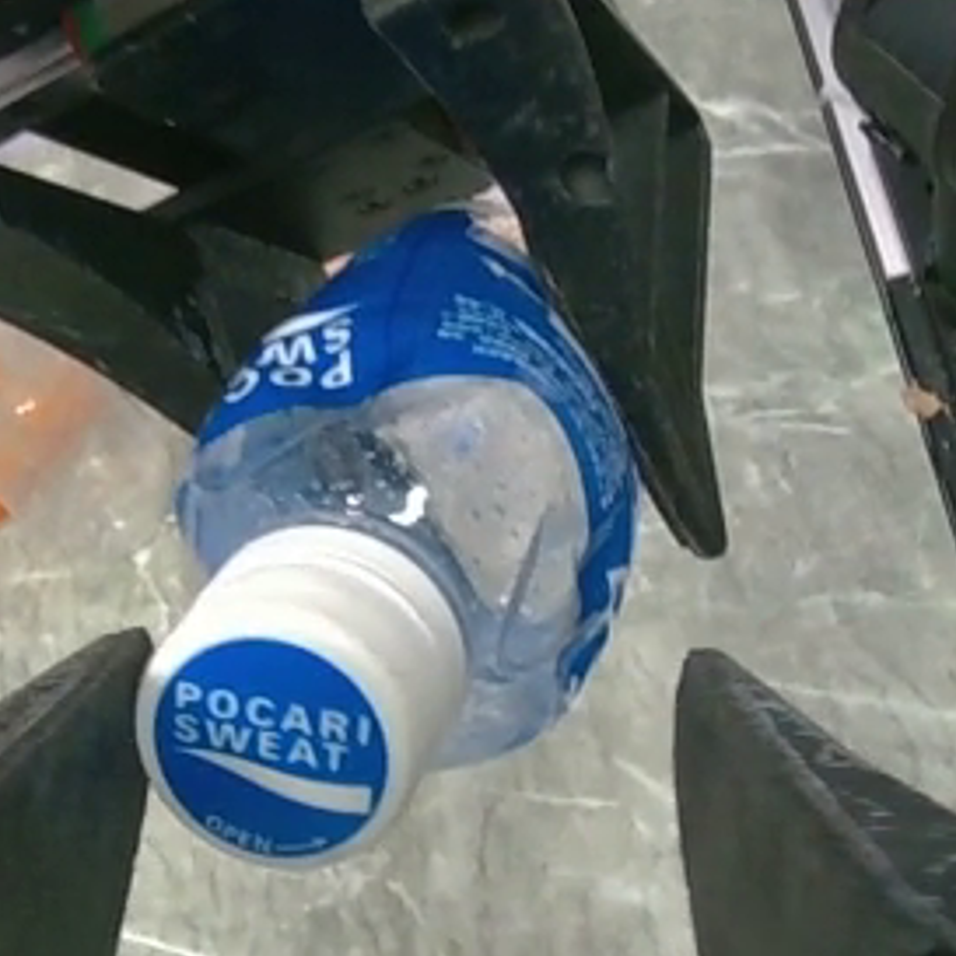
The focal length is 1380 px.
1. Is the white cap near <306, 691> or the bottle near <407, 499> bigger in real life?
the bottle
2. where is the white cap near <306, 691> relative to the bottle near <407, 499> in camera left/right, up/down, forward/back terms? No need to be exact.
left: 1 cm, down: 2 cm, back: 3 cm
